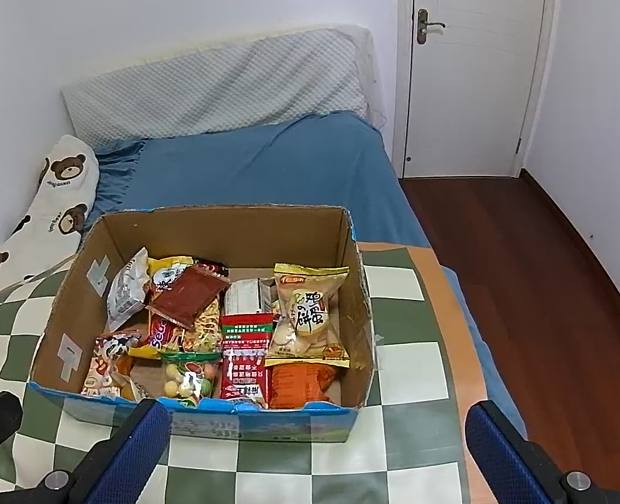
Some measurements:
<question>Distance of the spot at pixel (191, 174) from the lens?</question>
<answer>around 137.1 cm</answer>
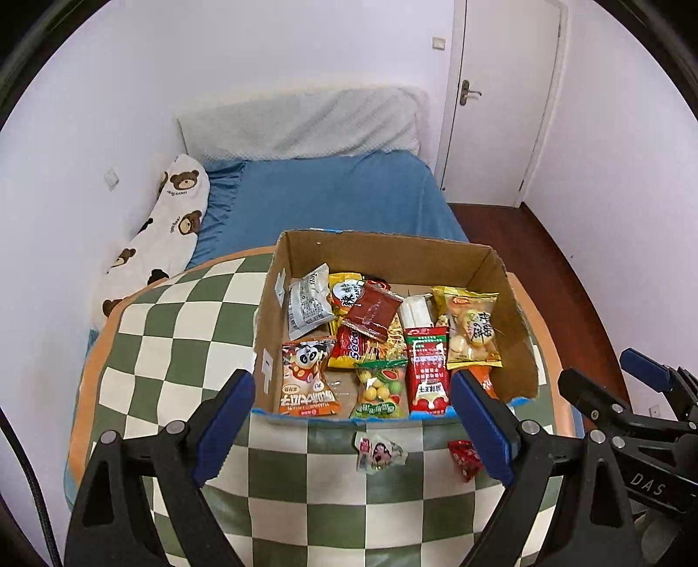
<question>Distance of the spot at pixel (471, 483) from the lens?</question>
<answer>around 27.9 cm</answer>
